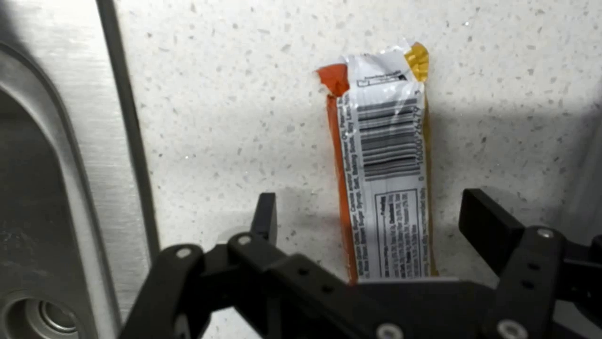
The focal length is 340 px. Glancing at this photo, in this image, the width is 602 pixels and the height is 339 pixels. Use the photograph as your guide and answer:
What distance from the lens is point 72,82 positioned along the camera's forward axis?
0.542ft

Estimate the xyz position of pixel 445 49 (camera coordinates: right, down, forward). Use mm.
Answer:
(63, -52, 153)

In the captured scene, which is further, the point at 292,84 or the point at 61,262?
the point at 61,262

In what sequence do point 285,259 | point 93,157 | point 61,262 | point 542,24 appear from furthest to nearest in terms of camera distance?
point 61,262 → point 93,157 → point 542,24 → point 285,259

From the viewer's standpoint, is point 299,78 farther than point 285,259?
Yes

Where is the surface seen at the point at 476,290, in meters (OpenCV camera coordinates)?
(0.045, 0.033, 0.090)

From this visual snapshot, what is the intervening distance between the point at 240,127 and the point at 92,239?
0.109 metres

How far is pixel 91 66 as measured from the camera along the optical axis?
0.162 meters

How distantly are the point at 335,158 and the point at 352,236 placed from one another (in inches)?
1.40

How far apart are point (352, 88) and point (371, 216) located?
5.5cm

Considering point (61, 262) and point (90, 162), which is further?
point (61, 262)

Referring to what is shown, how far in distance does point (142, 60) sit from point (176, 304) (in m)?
0.122

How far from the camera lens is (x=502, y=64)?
15.3 centimetres

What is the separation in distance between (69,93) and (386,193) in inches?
6.20

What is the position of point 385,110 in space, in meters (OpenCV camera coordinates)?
(0.033, -0.022, 0.137)

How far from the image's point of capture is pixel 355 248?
0.156 m

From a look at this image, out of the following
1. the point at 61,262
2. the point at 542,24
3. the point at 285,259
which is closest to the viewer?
the point at 285,259

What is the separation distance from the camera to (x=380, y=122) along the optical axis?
0.453ft

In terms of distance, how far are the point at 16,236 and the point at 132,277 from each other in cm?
24.2

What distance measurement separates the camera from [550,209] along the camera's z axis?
171 millimetres

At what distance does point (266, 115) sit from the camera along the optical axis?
0.165m

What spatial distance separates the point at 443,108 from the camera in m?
0.160

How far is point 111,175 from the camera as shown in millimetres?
178
